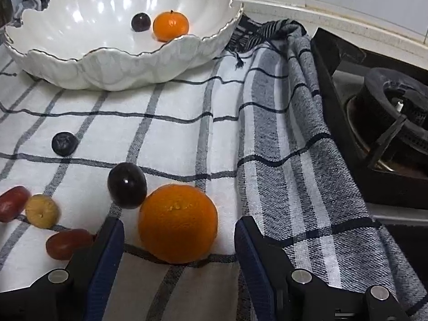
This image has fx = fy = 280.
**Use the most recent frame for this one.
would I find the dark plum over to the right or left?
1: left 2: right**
1

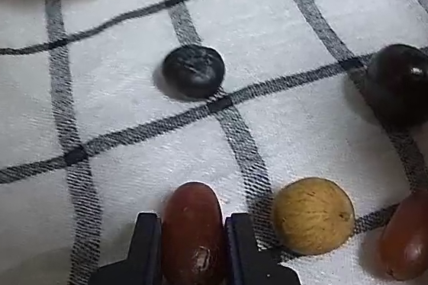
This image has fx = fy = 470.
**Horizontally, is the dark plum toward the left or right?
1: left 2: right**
2

